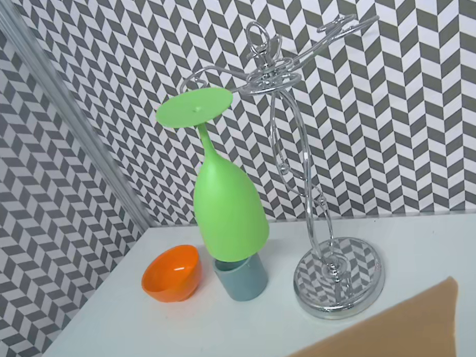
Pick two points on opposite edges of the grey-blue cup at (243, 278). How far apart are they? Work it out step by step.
Actual size ≈ 7.8 cm
Edge pixels: (221, 282), (267, 274)
Apparent size = √((267 - 221)² + (282 - 274)²) = 47 px
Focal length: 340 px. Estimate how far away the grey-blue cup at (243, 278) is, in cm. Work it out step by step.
Depth = focal length × actual size / apparent size = 340 × 7.8 / 47 = 56.4 cm
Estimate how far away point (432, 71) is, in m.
0.47
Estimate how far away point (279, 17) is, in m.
0.51
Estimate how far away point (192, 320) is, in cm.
58.4
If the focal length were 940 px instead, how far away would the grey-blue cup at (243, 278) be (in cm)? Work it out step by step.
Depth = focal length × actual size / apparent size = 940 × 7.8 / 47 = 156.0 cm
